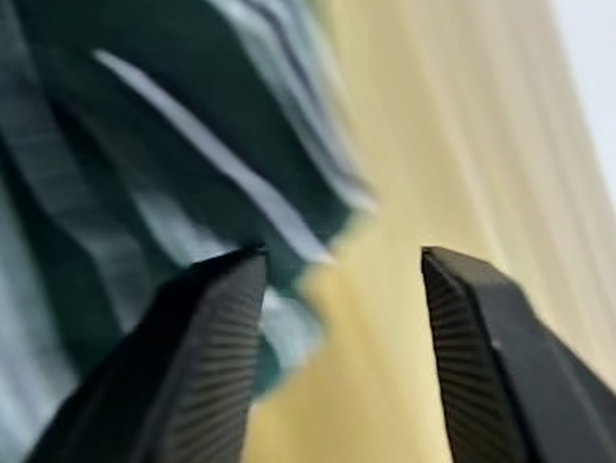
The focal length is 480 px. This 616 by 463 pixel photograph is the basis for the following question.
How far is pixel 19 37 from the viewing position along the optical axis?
0.098 metres

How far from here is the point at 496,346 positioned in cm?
6.4

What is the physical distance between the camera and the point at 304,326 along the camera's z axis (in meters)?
0.146

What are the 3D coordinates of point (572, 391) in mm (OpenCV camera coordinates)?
(34, 20, 63)

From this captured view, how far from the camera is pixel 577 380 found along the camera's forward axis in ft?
0.209

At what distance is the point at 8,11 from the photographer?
97 millimetres

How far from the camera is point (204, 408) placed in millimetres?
66

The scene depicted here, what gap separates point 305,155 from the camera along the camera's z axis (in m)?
0.160

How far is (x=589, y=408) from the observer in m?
0.062

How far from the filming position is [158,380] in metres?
0.061

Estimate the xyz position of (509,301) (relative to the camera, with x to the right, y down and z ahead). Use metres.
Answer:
(0.030, 0.010, 0.072)
